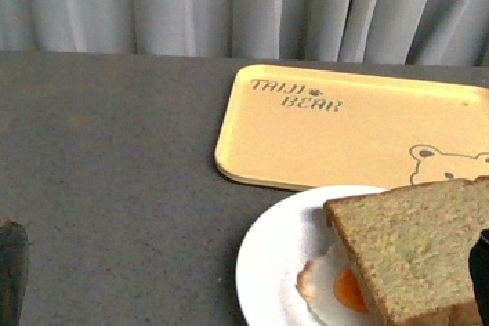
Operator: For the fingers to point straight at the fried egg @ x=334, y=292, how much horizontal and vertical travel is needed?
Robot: right by 9.0 centimeters, then down by 22.6 centimeters
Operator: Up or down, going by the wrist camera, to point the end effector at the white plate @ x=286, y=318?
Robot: down
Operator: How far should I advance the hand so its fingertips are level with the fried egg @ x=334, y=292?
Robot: 20.1 centimeters
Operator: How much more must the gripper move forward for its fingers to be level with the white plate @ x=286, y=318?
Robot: 17.9 centimeters
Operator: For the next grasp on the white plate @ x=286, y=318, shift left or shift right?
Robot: right
